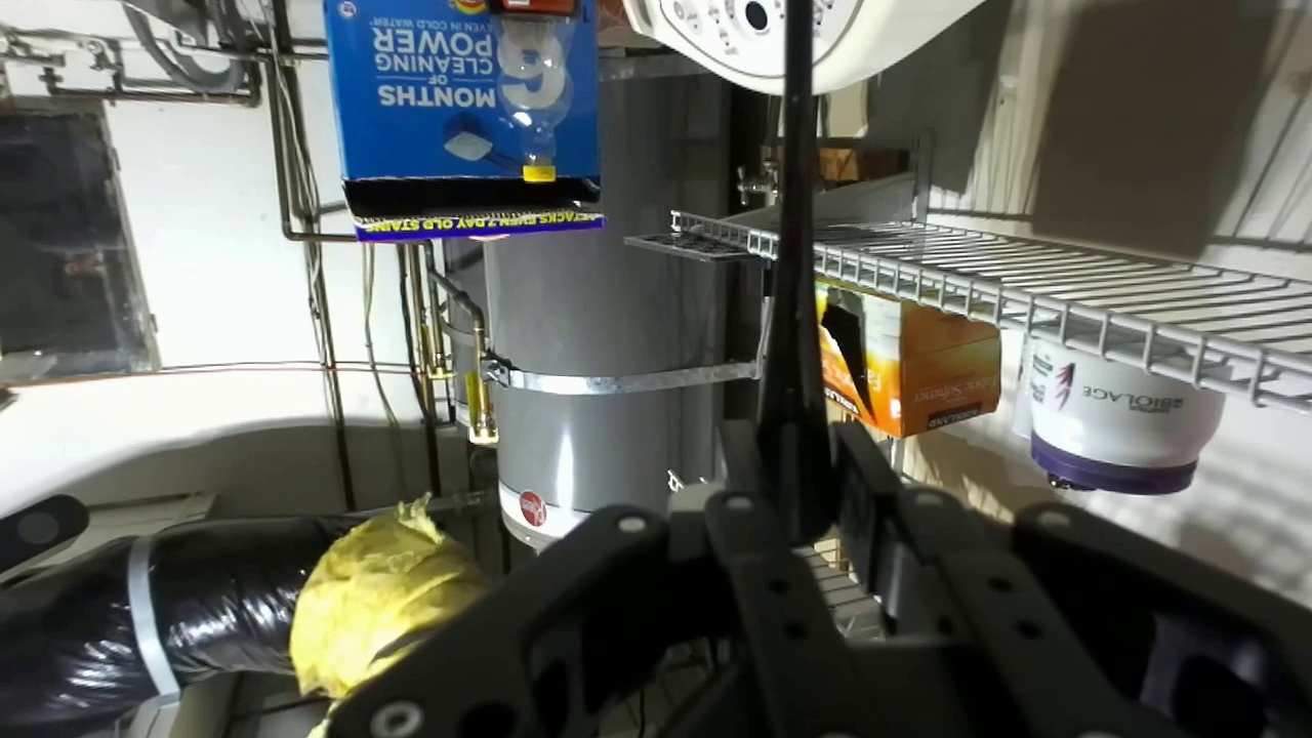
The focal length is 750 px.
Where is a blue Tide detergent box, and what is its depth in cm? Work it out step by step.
Position in the image: (462, 73)
Opposite edges: (338, 121), (596, 112)
Size in the image = √((596 − 338)² + (121 − 112)²) = 258 px
True size ≈ 28.8 cm
Distance = focal length × true size / size in the image = 750 × 28.8 / 258 = 83.7 cm
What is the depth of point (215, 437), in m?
2.33
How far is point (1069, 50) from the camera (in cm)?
78.0
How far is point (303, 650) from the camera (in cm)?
173.9
